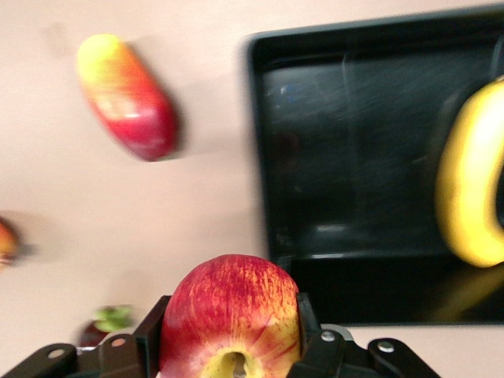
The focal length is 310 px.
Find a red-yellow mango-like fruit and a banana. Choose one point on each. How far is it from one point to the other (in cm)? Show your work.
Red-yellow mango-like fruit: pixel (127, 94), depth ≈ 26.9 cm
Banana: pixel (465, 198), depth ≈ 28.4 cm
Difference across the image ≈ 32.3 cm
Depth difference = 28.4 - 26.9 = 1.5 cm
Total distance = √(difference across the image² + depth difference²) = √(32.3² + 1.5²) = 32.3 cm
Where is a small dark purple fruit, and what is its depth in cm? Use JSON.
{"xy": [106, 323], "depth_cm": 39.0}
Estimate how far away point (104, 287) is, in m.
0.408
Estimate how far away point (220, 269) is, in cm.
15.4
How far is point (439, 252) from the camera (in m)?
0.339
